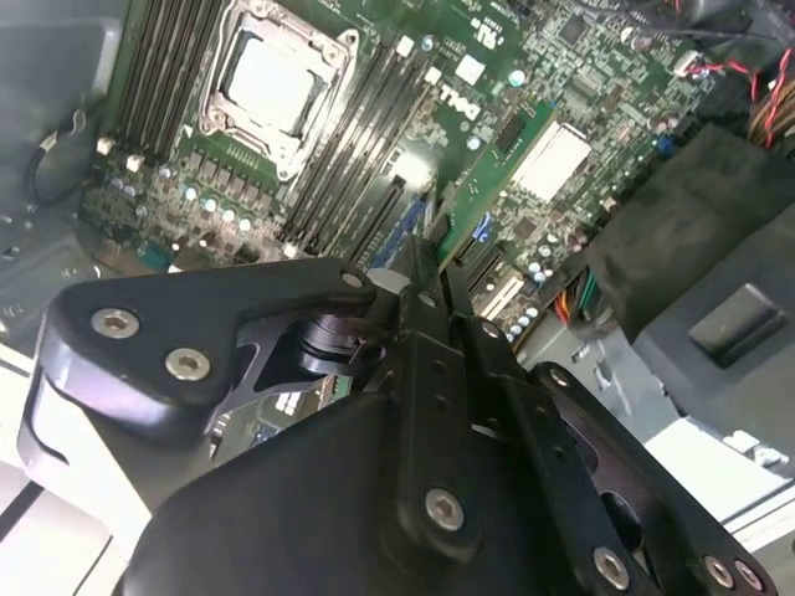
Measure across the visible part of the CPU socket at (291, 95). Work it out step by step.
Actual size ≈ 7.8 cm
Edges: (211, 67), (335, 111)
Size in the image = sqrt((335 - 211)^2 + (111 - 67)^2) = 132 px
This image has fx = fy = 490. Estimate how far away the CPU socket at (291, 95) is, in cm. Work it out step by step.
Depth = focal length * actual size / size in the image = 490 * 7.8 / 132 = 29.0 cm
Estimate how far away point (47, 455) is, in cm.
7.8
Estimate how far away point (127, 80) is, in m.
0.301
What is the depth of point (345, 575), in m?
0.059
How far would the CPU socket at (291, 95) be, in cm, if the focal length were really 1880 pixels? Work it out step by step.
Depth = focal length * actual size / size in the image = 1880 * 7.8 / 132 = 111.1 cm
